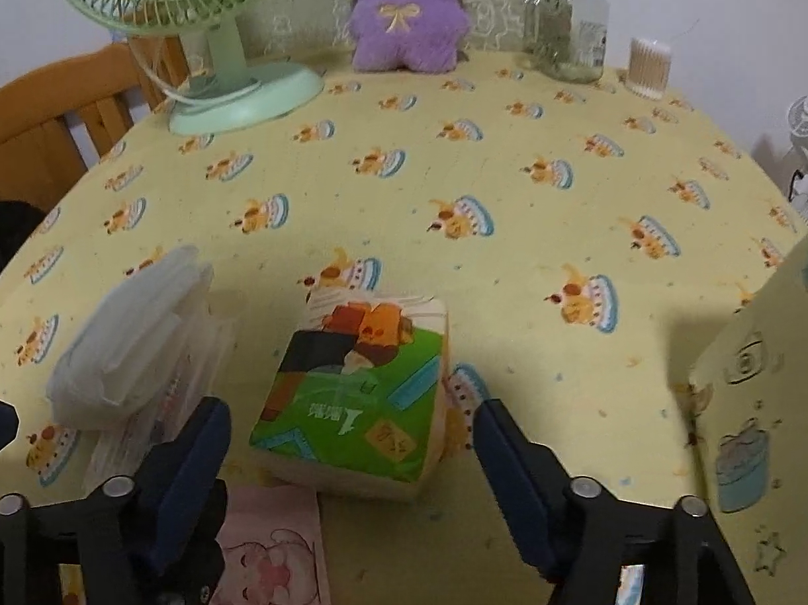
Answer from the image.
depth of the green-orange tissue pack at x=352, y=418 ... 11.6 cm
the green-orange tissue pack at x=352, y=418 breadth ... 5.5 cm
